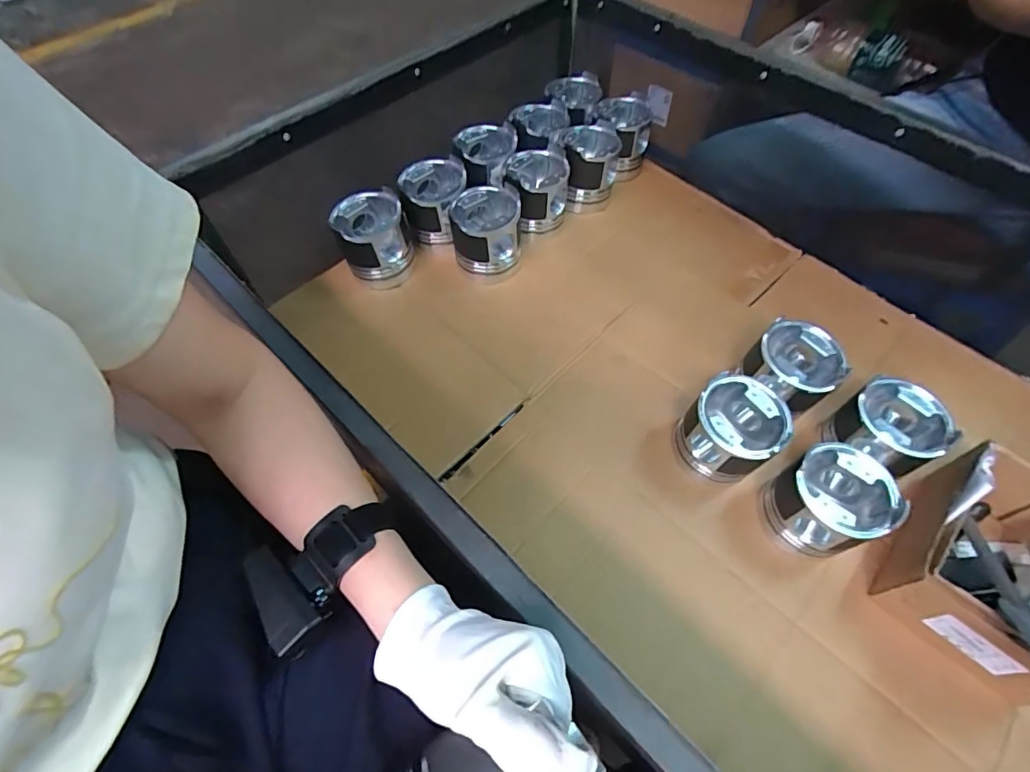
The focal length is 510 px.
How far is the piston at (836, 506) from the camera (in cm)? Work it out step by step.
Endpoints: (788, 545), (882, 465)
Real span ≈ 13.2 cm
Apparent span = √((882 - 788)² + (545 - 465)²) = 123 px
Depth = focal length · real span / apparent span = 510 · 13.2 / 123 = 54.7 cm
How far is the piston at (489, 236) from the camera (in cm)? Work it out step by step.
Endpoints: (484, 186), (484, 275)
Real span ≈ 13.0 cm
Apparent span = 275 - 186 = 89 px
Depth = focal length · real span / apparent span = 510 · 13.0 / 89 = 74.5 cm
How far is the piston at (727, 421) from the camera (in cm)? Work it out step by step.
Endpoints: (692, 468), (772, 389)
Real span ≈ 13.0 cm
Apparent span = √((772 - 692)² + (468 - 389)²) = 112 px
Depth = focal length · real span / apparent span = 510 · 13.0 / 112 = 59.2 cm
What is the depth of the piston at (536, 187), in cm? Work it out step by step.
Endpoints: (536, 149), (536, 234)
Real span ≈ 12.9 cm
Apparent span = 234 - 149 = 85 px
Depth = focal length · real span / apparent span = 510 · 12.9 / 85 = 77.4 cm
